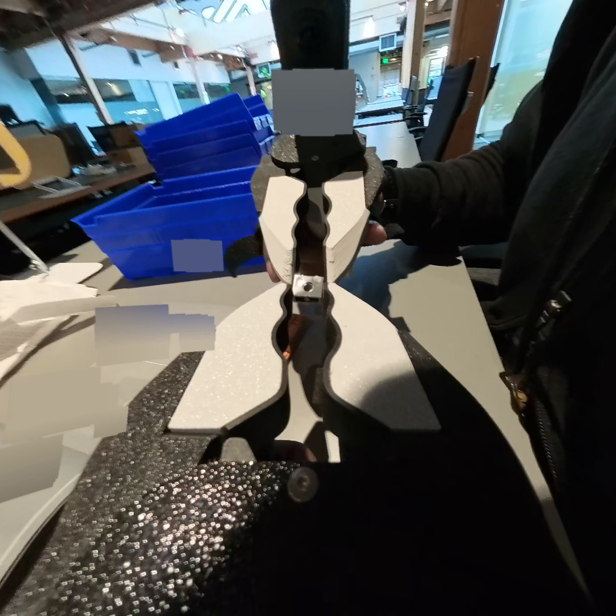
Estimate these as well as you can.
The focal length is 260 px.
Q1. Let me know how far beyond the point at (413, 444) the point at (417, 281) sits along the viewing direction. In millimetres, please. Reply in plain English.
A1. The range offset of the point at (417, 281) beyond the point at (413, 444) is 244 millimeters.

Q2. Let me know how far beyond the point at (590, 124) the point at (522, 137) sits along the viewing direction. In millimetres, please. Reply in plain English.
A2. The range offset of the point at (522, 137) beyond the point at (590, 124) is 114 millimeters.

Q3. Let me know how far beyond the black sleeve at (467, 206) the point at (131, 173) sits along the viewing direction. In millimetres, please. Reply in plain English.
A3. The range offset of the point at (131, 173) beyond the black sleeve at (467, 206) is 1520 millimeters.

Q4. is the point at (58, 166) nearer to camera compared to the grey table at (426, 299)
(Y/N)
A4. N

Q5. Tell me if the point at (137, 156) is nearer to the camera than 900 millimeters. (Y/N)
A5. N

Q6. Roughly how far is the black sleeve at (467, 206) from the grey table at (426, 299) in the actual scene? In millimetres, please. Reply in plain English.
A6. The estimated distance from the grey table at (426, 299) to the black sleeve at (467, 206) is 120 millimeters.

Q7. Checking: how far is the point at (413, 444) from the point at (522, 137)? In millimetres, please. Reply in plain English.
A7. The actual distance between the point at (413, 444) and the point at (522, 137) is close to 347 millimeters.

